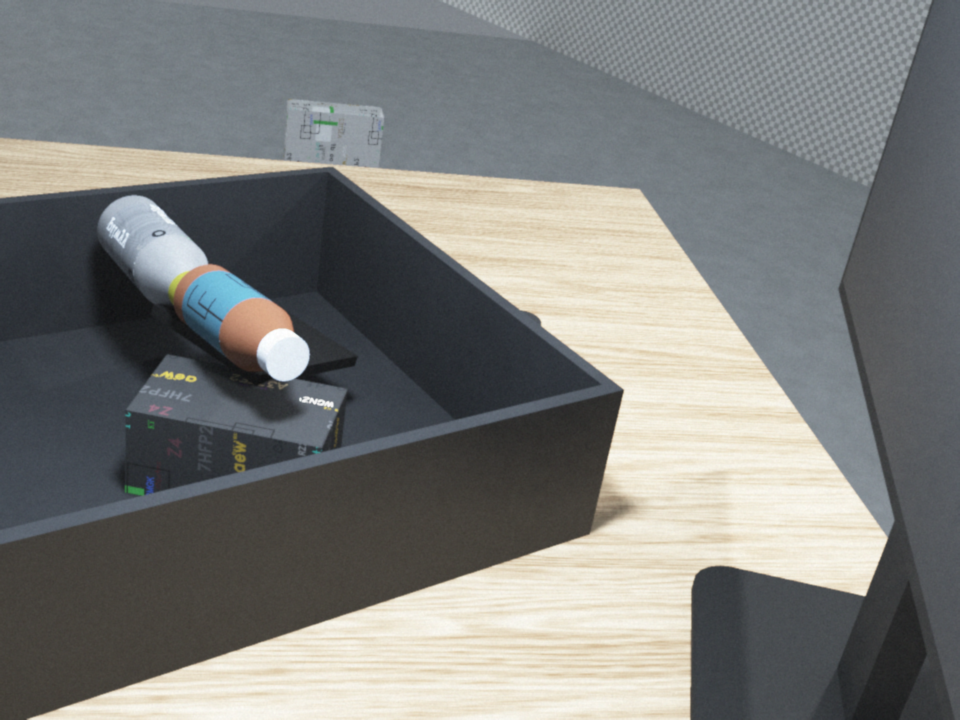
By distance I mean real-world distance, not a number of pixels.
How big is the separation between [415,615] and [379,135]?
8.338ft

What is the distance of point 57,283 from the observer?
0.962m

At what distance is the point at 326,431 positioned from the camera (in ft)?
2.608

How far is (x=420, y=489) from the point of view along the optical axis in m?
0.732

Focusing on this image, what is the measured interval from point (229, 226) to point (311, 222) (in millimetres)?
78

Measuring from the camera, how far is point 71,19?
184.17 inches

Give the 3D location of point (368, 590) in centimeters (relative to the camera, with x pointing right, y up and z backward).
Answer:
(-6.9, -14.2, -75.0)

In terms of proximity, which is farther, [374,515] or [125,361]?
[125,361]

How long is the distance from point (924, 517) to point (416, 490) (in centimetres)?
28.7

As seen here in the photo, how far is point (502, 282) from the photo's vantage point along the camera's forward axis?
1196mm

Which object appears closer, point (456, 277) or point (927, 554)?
point (927, 554)

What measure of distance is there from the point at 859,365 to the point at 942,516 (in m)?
0.244

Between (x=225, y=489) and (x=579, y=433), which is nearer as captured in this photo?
(x=225, y=489)

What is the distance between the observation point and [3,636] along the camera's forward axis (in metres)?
0.607

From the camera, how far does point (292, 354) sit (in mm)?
766

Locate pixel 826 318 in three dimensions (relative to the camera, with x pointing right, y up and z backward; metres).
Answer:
(0.941, 0.113, -3.304)

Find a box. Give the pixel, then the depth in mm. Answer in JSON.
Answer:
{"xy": [222, 424], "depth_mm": 784}

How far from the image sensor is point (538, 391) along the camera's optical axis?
2.821 ft
